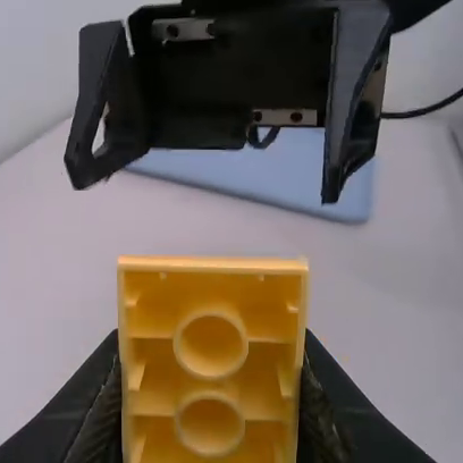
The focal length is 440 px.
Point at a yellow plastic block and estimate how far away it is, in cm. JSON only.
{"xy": [213, 327], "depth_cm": 8.2}
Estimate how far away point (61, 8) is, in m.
0.742
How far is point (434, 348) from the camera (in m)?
0.415
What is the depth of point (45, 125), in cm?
77.0
